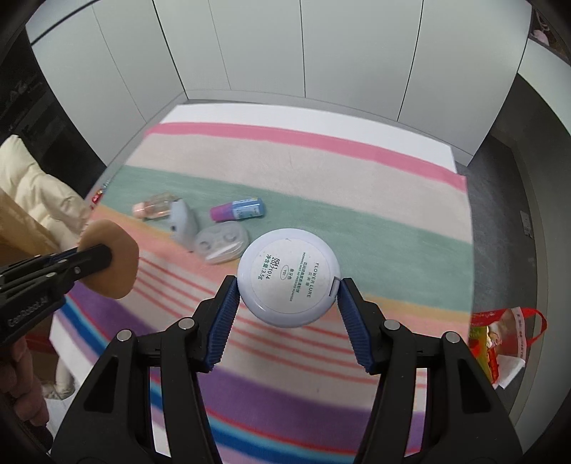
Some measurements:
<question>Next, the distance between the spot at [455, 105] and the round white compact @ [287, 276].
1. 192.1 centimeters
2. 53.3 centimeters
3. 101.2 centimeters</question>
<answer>3. 101.2 centimeters</answer>
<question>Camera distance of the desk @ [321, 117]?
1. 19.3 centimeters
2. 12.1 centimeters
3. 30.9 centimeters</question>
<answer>3. 30.9 centimeters</answer>
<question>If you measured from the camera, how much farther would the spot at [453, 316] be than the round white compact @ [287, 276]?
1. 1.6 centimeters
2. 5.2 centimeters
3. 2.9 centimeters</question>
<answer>2. 5.2 centimeters</answer>
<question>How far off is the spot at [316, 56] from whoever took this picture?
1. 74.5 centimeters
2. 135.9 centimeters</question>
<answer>1. 74.5 centimeters</answer>
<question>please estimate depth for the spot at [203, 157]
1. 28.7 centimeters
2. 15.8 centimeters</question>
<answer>1. 28.7 centimeters</answer>
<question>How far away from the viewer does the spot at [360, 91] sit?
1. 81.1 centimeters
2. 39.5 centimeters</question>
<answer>1. 81.1 centimeters</answer>
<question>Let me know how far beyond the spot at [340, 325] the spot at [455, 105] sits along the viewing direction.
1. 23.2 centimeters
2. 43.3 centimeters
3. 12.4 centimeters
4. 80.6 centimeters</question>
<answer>2. 43.3 centimeters</answer>
